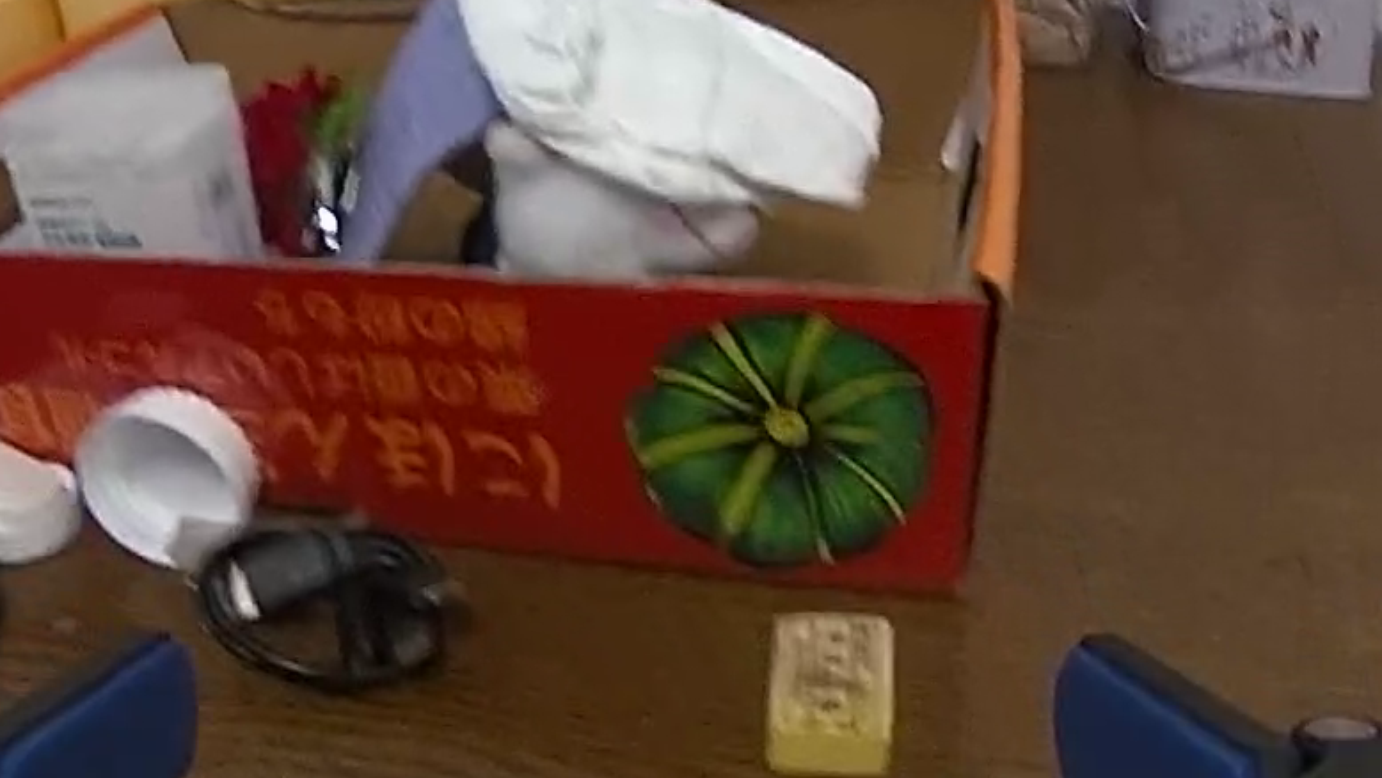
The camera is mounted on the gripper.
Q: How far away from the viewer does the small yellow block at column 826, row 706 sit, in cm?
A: Around 22.5 cm.
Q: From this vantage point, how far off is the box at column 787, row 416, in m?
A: Around 0.248 m.
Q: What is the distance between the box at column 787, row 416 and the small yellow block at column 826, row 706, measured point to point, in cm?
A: Around 5.5 cm.
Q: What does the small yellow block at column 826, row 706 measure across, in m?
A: Around 0.023 m.
